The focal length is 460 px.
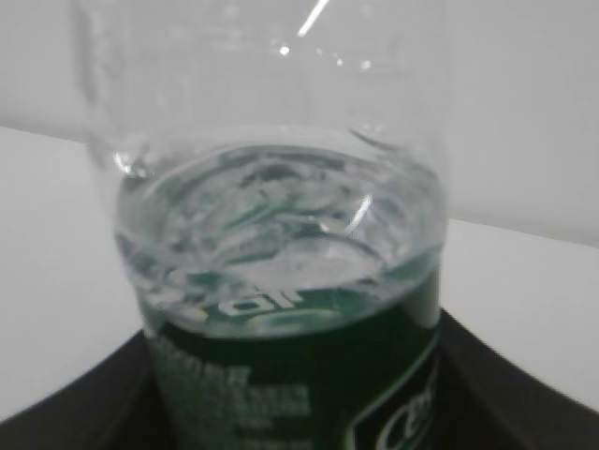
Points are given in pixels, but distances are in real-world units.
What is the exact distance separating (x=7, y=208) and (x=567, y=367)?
0.373 m

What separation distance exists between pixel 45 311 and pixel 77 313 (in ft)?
0.056

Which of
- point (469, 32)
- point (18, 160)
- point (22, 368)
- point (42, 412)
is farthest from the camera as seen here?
point (18, 160)

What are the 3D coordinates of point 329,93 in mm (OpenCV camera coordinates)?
(21, -85, 340)

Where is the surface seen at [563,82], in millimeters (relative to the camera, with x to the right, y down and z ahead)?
(162, -77, 286)

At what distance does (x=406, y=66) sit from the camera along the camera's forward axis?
12.48 inches

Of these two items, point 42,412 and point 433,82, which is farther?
point 433,82

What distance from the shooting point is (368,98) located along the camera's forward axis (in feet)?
1.096

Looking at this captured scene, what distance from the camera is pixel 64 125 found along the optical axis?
1.552 feet

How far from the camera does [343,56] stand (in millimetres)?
328

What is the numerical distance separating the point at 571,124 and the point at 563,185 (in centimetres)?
4.5

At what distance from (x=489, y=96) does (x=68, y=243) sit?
0.294 m

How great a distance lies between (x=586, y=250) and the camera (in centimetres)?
30.7

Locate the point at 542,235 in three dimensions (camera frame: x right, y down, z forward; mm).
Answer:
(178, 20, 342)

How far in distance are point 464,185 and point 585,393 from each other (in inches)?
6.74

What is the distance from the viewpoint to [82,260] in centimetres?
28.7

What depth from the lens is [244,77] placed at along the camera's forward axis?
35.3 cm

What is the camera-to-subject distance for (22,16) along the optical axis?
422 millimetres

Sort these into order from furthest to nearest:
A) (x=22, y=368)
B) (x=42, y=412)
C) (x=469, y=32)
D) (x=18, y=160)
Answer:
(x=18, y=160) → (x=469, y=32) → (x=22, y=368) → (x=42, y=412)

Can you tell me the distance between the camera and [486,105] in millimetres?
310

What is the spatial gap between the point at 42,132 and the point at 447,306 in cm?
45.1

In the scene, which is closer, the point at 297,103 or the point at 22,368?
the point at 22,368
